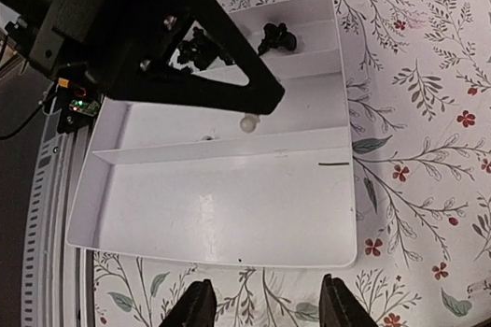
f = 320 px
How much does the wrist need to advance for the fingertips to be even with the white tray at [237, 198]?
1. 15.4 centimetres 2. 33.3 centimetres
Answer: 1
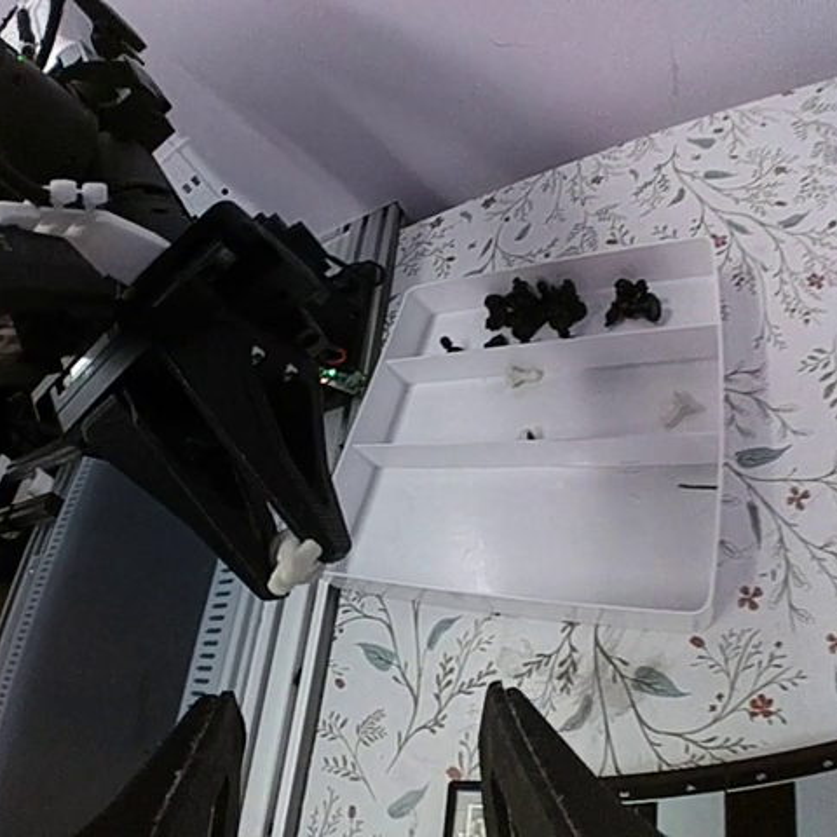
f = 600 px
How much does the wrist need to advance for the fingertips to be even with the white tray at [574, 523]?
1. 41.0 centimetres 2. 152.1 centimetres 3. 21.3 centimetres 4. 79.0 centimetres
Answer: 3
